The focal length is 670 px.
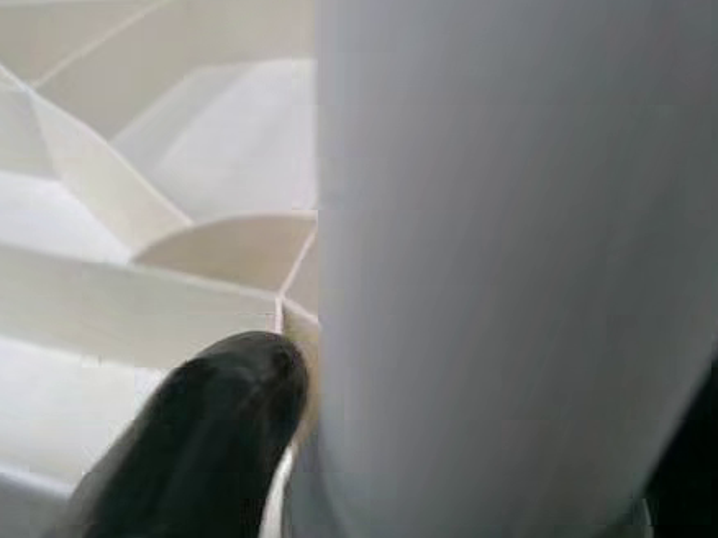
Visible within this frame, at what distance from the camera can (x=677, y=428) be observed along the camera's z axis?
6.7cm

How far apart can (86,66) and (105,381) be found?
12.3 centimetres

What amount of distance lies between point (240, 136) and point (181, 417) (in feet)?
0.579

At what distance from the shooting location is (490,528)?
0.059 metres

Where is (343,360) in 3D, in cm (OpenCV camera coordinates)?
(-0.1, 0.8, 5.9)

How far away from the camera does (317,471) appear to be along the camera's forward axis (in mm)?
72

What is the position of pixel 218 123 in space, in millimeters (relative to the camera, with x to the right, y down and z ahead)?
(-50, -52, 240)

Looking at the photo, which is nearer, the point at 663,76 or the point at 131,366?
the point at 663,76

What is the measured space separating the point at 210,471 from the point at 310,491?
14mm

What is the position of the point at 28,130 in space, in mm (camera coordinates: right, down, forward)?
(-100, -42, 208)

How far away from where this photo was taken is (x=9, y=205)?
19.9 centimetres

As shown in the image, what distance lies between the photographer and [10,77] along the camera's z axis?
0.233 meters

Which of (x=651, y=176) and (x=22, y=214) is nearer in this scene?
(x=651, y=176)

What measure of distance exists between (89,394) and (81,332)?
0.015 meters

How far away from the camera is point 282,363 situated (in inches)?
3.33

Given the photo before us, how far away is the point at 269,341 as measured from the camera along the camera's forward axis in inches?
3.51

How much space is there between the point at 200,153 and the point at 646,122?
7.75 inches

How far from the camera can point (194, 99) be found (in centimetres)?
25.7

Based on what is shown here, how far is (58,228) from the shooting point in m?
0.188
